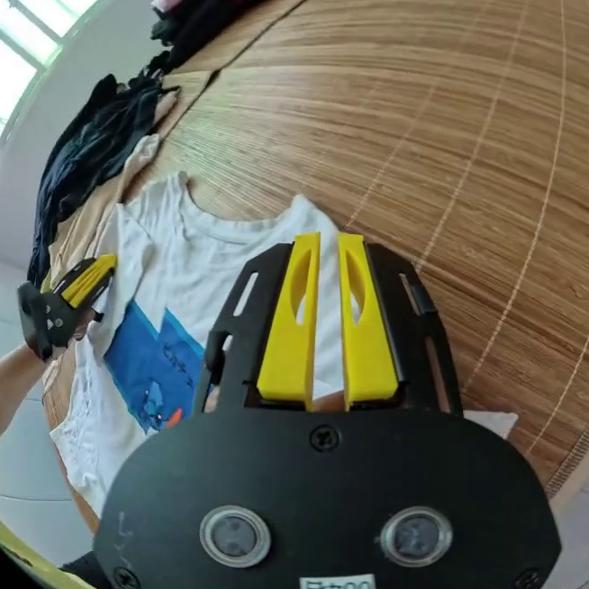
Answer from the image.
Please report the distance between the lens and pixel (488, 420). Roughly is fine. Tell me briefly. Seen from the camera, pixel (488, 420) lies at a depth of 13 cm.
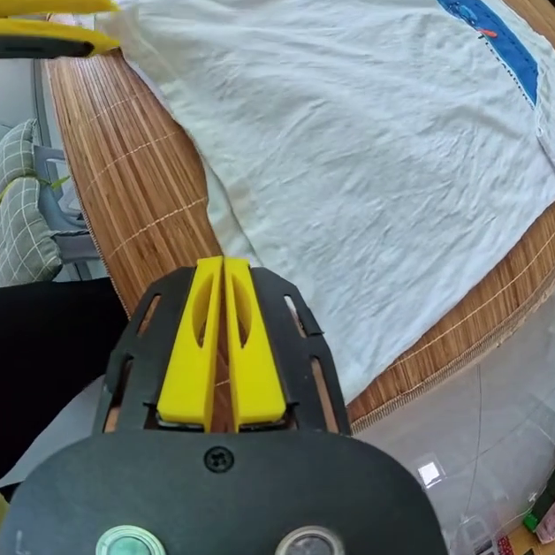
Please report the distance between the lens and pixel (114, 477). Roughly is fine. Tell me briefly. Seen from the camera, pixel (114, 477) lies at a depth of 3 cm.
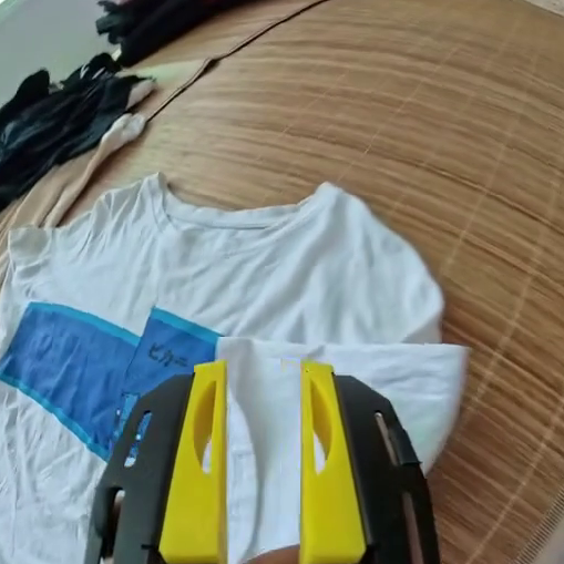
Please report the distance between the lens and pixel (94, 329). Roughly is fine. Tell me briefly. Seen from the camera, pixel (94, 329) lies at a depth of 36 cm.
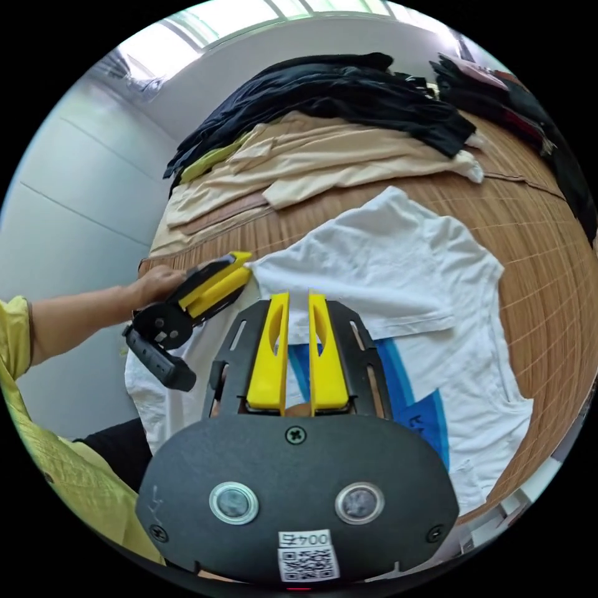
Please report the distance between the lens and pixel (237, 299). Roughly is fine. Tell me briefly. Seen from the camera, pixel (237, 299) lies at a depth of 30 cm.
